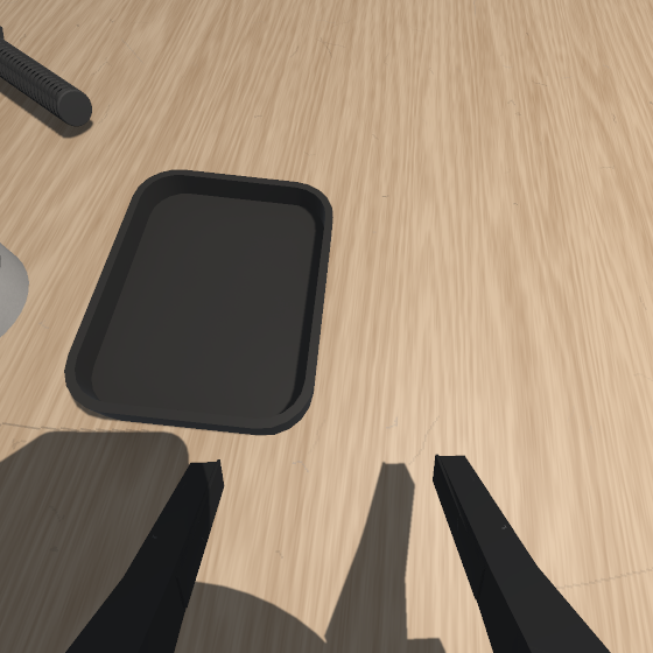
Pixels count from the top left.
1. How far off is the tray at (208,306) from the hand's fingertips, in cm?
7.6 cm
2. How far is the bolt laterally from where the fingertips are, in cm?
left by 12.1 cm
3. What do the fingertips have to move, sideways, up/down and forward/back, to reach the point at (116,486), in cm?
left by 6.6 cm, down by 1.6 cm and forward by 1.1 cm
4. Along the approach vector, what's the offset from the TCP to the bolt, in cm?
11.4 cm
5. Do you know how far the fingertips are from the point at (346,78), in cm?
20.2 cm
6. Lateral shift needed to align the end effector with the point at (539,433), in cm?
right by 7.3 cm
